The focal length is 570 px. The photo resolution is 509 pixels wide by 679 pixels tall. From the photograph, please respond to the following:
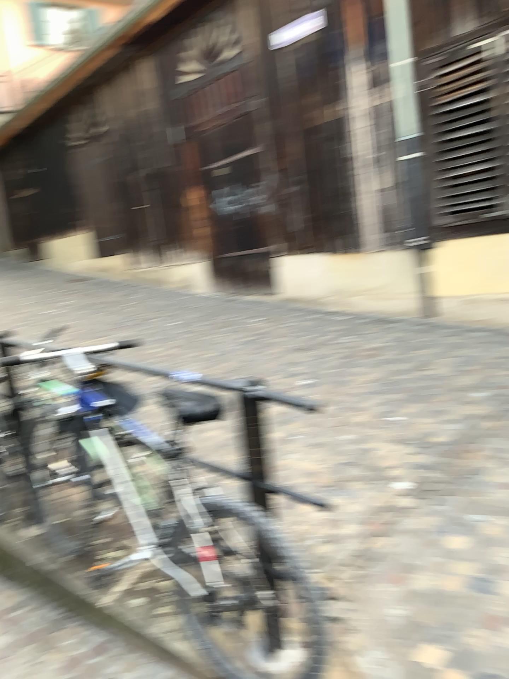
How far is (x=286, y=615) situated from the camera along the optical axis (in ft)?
6.39

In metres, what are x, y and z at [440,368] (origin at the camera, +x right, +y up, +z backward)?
(1.57, -0.27, -4.83)

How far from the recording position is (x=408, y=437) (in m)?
3.54

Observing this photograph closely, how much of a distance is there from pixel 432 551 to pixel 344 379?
2.39m

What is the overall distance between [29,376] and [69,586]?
96 centimetres

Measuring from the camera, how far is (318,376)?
4891 millimetres

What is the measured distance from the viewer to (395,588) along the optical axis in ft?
7.34

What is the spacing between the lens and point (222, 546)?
2100 millimetres

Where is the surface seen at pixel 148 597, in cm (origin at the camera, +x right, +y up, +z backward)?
(-41, -99, -217)

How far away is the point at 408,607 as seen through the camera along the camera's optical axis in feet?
6.99

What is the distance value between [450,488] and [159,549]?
5.32 feet

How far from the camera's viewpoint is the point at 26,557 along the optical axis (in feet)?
8.85

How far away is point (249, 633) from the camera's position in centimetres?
192

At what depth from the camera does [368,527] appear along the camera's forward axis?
2.66 meters

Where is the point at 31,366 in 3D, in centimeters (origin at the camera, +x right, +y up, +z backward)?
(-107, -14, -271)

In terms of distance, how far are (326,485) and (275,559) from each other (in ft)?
4.04

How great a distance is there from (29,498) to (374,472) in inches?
71.5
